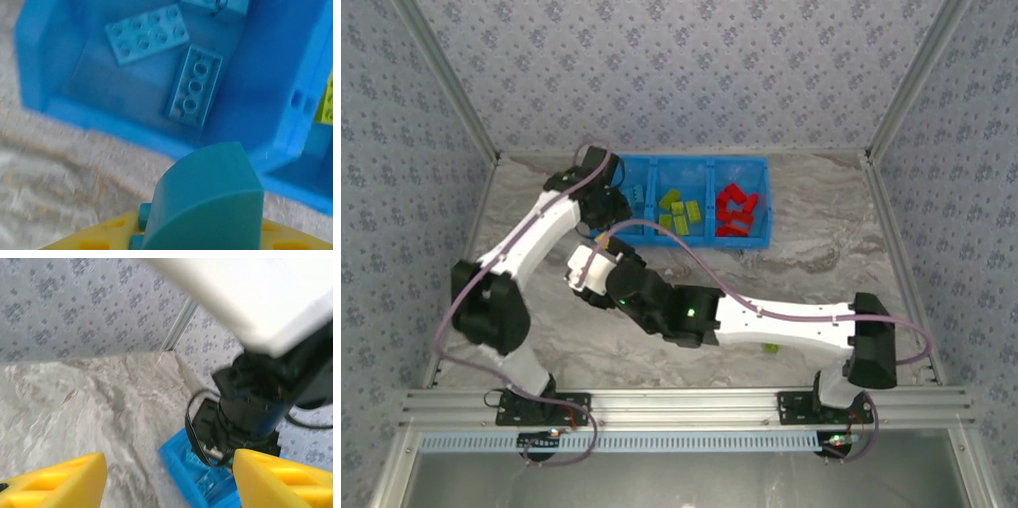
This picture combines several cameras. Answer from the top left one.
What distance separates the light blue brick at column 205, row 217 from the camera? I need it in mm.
58mm
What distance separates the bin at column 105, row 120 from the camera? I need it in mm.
182mm
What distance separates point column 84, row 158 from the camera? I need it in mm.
235mm
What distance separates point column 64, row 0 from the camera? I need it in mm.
132mm
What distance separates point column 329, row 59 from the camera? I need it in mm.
153mm
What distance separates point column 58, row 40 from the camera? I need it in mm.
148mm
